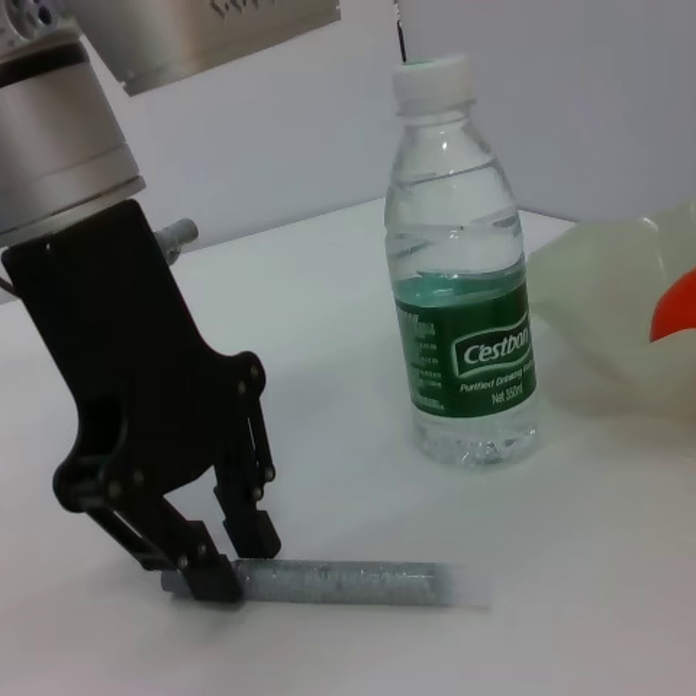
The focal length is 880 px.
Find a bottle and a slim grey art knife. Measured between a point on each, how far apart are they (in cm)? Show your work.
Bottle: pixel (469, 290), depth ≈ 37.1 cm
Slim grey art knife: pixel (337, 583), depth ≈ 34.8 cm
Offset in the image plane ≈ 13.0 cm
Depth offset = 37.1 - 34.8 = 2.3 cm
Distance = sqrt(offset in the image plane^2 + depth offset^2) = sqrt(13.0^2 + 2.3^2) = 13.2 cm
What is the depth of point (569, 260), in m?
0.515
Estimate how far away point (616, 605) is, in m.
0.315
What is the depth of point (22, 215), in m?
0.263
